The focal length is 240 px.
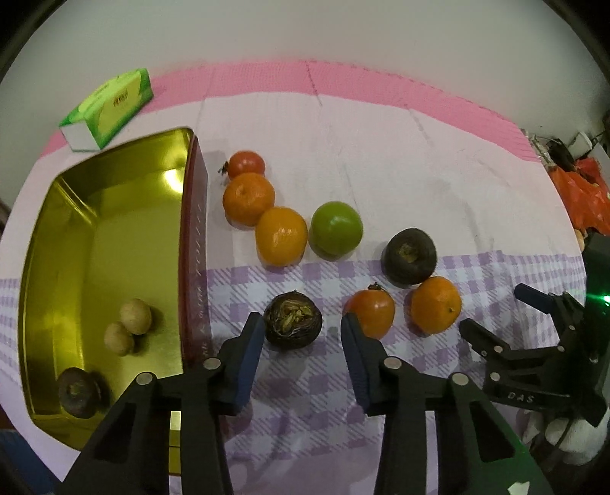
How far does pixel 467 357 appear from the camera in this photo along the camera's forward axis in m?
0.15

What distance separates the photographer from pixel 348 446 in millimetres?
119

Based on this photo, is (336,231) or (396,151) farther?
(396,151)

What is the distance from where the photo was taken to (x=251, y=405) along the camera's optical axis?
127 mm

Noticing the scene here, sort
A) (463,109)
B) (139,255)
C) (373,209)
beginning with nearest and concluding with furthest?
1. (139,255)
2. (373,209)
3. (463,109)

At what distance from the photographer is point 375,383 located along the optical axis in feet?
0.23

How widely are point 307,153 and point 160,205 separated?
0.474 feet

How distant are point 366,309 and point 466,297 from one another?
4.53 inches

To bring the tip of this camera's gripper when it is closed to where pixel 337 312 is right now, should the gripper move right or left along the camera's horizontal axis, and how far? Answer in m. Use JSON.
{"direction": "right", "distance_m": 0.023}

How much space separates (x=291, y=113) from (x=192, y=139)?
0.14m

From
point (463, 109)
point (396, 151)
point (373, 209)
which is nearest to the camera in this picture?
point (373, 209)

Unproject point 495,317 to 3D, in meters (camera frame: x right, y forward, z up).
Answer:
(0.185, 0.166, -0.056)

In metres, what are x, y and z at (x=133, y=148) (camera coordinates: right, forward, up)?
(-0.147, 0.147, 0.096)

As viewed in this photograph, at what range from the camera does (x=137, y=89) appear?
20.8 centimetres

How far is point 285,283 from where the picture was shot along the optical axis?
161 mm

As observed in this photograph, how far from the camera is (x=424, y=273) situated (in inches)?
5.99

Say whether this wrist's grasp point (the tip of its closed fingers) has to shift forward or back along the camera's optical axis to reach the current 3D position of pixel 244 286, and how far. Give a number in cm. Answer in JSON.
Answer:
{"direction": "forward", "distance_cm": 2.6}

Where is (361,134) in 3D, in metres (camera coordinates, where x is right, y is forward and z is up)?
(0.066, 0.235, 0.142)

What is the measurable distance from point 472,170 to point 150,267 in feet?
1.26

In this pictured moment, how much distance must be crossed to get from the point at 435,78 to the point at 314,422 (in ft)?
1.96

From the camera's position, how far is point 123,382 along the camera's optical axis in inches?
4.54

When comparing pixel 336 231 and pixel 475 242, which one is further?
pixel 475 242

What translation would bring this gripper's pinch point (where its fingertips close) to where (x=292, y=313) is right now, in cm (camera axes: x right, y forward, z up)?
(-0.6, 0.3, 0.4)

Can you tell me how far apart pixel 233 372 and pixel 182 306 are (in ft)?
0.16

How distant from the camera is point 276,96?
25.3cm

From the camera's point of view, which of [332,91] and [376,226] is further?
[332,91]

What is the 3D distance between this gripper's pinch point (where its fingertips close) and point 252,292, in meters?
0.04
